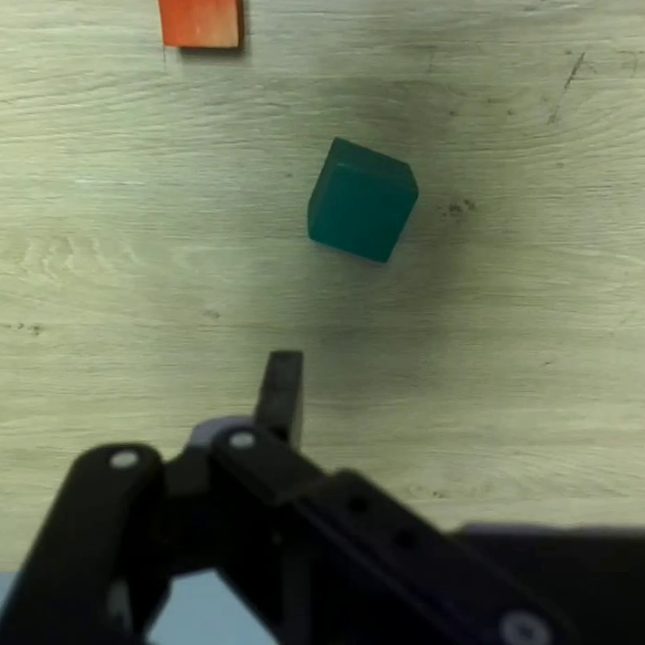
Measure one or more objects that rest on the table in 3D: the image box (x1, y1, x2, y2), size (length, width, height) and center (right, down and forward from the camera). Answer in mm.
1. green cube: [307, 138, 418, 263], [55, 54, 48], [21, -77, 401] mm

